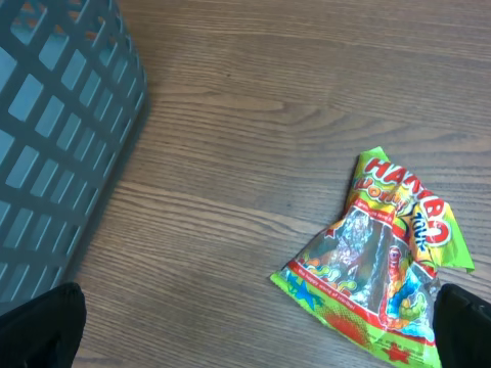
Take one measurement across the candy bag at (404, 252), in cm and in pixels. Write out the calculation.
Real span ≈ 13.4 cm
Opposite edges: (344, 334), (443, 201)
Span in the image = √((443 - 344)² + (334 - 201)²) = 166 px
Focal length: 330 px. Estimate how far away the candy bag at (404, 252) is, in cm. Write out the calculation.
Depth = focal length · real span / span in the image = 330 · 13.4 / 166 = 26.6 cm
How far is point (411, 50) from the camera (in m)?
0.368
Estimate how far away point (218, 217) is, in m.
0.330
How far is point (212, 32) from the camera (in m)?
0.401
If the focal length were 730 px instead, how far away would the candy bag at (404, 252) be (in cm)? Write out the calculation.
Depth = focal length · real span / span in the image = 730 · 13.4 / 166 = 58.9 cm
